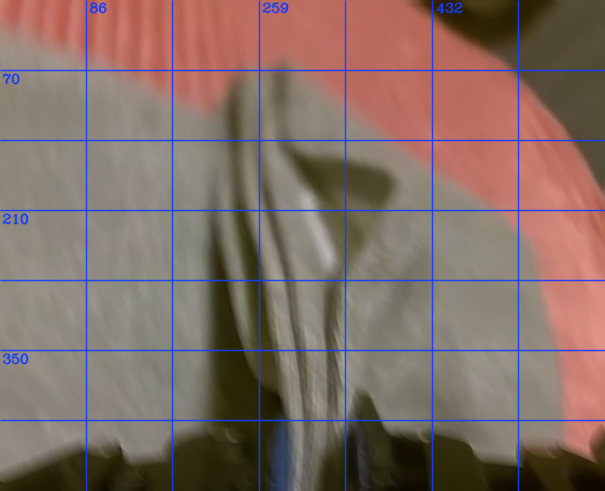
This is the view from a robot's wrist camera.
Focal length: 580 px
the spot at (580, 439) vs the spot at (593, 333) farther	spot at (593, 333)
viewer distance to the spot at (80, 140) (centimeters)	18.5
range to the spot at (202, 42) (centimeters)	30.6
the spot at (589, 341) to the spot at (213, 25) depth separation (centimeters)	11.5
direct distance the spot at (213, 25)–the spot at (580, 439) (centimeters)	36.4
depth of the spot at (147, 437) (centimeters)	16.1
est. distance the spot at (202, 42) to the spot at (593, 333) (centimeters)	38.8
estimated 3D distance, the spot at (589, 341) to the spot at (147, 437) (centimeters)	40.1
